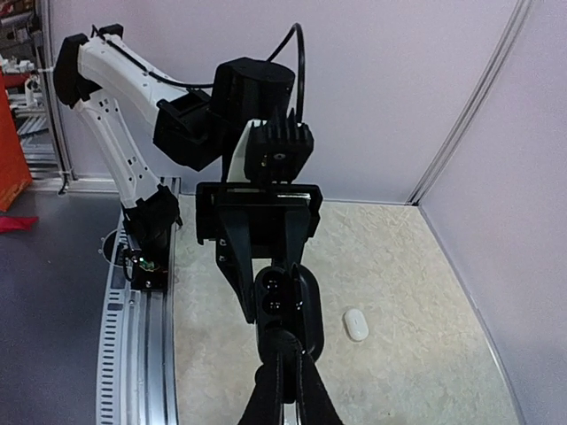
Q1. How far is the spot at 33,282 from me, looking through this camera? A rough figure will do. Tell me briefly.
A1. Roughly 426 mm.

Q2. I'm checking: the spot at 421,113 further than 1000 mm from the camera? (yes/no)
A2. No.

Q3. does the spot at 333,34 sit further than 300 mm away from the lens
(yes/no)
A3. Yes.

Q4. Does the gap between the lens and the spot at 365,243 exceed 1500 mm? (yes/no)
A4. No.

